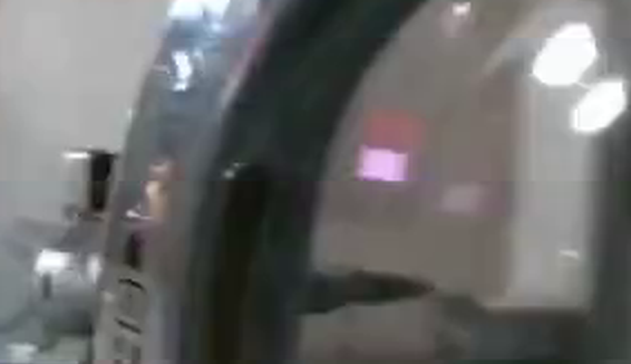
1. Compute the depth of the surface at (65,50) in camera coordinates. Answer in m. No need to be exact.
About 3.2 meters from the camera.
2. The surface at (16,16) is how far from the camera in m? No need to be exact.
Maybe 3.2 meters.
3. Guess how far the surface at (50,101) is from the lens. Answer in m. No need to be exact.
3.2 meters or so.
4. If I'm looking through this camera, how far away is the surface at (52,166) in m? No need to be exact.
Estimated at 3.2 meters.
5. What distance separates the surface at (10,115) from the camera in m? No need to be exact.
It's roughly 3.1 meters from the lens.
